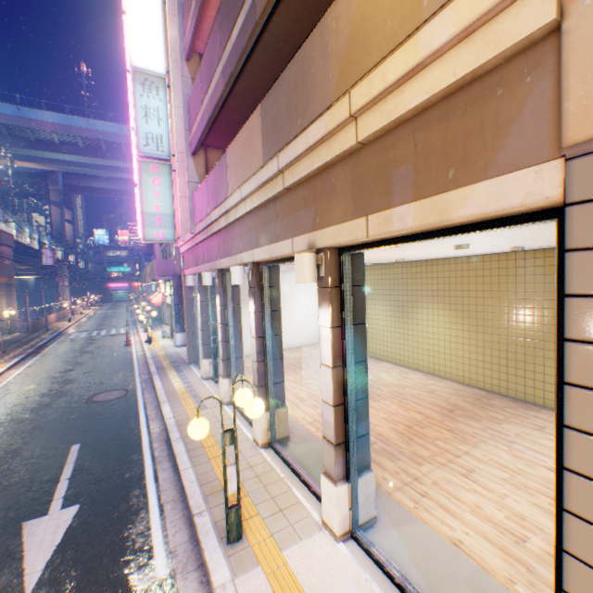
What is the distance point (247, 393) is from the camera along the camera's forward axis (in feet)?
15.0

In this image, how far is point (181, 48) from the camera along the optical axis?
10023 mm

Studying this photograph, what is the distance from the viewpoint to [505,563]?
153 inches

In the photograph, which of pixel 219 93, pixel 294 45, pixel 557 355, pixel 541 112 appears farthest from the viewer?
pixel 219 93

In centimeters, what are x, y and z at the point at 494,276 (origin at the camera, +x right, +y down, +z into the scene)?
(612, -62, 918)

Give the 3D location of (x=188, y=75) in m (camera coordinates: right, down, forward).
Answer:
(-3.70, -7.58, 10.16)

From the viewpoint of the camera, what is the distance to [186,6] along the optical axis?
9.44 metres

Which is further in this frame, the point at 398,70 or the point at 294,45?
the point at 294,45

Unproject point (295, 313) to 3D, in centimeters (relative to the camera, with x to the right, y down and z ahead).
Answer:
(-8, 99, 1705)

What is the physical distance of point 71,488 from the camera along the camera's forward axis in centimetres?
599

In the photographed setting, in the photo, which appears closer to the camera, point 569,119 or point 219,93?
point 569,119

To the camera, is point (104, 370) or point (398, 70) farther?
point (104, 370)

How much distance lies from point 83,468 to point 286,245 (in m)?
6.80

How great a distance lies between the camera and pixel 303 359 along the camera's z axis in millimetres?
14359

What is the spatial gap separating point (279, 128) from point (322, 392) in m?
4.11

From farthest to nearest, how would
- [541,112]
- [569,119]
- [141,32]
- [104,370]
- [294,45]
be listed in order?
[104,370] > [141,32] > [294,45] > [541,112] > [569,119]

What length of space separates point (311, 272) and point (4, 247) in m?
34.0

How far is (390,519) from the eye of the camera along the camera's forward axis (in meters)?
4.66

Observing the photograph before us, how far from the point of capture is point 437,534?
436cm

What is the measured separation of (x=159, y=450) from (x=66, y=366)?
39.8 feet

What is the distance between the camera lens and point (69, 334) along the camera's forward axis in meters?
27.0

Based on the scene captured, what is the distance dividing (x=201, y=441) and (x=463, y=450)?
596 centimetres

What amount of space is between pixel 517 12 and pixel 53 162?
61.7 meters
